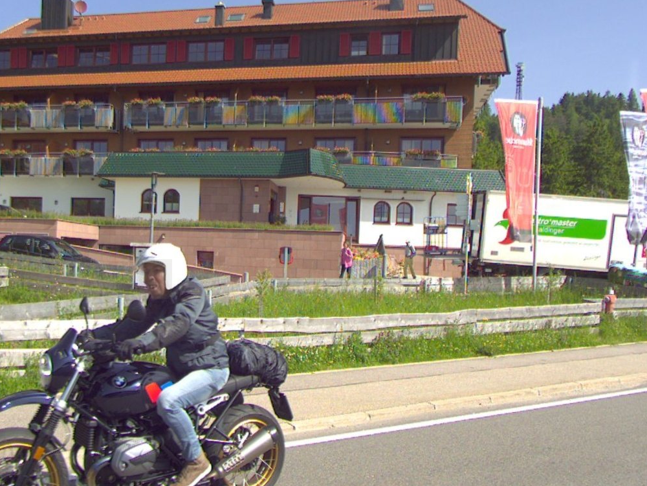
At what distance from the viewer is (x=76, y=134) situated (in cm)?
3994

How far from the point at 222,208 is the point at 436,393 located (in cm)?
2602

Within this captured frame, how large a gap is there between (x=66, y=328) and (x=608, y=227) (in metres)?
23.3

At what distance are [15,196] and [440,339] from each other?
37412 millimetres

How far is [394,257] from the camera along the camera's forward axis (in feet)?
117

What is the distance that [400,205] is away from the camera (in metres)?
42.7

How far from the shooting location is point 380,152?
126 feet

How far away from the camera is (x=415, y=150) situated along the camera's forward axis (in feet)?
122

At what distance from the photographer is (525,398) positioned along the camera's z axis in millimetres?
8165

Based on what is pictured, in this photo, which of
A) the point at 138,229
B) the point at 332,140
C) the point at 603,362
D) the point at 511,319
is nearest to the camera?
the point at 603,362

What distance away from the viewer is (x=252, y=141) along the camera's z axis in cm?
3963

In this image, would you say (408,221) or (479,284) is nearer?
(479,284)

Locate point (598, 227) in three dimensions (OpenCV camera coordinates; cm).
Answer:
(1010, -51, 2600)

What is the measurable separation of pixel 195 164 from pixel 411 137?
44.9 ft

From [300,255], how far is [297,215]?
7.54 meters

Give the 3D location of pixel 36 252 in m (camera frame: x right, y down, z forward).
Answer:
(-9.29, 0.27, 19.52)

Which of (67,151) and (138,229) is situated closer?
(138,229)

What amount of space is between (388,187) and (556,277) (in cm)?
1637

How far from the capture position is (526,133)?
66.0 feet

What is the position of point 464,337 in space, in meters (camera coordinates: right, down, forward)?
(2.35, 1.56, 11.41)

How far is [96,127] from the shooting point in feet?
131

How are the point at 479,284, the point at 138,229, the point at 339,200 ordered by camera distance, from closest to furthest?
1. the point at 479,284
2. the point at 138,229
3. the point at 339,200

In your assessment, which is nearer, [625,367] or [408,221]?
[625,367]
